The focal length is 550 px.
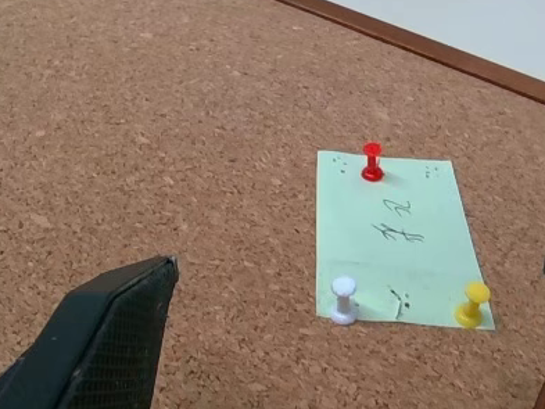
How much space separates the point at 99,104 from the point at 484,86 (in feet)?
0.558

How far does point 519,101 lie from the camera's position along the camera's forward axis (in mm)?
242

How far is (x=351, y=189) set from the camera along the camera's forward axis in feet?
0.617

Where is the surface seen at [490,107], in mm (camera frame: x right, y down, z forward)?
(96, -43, 236)

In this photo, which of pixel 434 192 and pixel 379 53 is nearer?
pixel 434 192

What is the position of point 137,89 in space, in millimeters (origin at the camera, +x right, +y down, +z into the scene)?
(-54, -47, 228)

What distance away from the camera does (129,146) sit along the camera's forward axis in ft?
0.650

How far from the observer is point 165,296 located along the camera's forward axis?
0.096m

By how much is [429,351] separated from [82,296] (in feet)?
0.314

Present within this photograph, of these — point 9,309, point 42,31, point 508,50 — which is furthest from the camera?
point 508,50

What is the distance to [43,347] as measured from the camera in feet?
0.223

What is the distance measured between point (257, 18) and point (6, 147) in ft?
0.484

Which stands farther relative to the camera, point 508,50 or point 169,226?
point 508,50

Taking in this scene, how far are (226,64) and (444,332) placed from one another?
0.157 meters

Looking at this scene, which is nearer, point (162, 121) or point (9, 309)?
point (9, 309)

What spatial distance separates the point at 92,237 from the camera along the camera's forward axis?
0.164 meters

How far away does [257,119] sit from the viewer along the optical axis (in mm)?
216

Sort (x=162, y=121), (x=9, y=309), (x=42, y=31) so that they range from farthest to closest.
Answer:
1. (x=42, y=31)
2. (x=162, y=121)
3. (x=9, y=309)

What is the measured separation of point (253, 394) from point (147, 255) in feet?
0.176

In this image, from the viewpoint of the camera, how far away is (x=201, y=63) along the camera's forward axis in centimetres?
24.8

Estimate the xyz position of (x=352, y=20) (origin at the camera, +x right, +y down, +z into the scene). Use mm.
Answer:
(43, -98, 291)

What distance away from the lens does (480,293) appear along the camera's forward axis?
0.478 feet

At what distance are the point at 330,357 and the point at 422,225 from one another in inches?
2.39
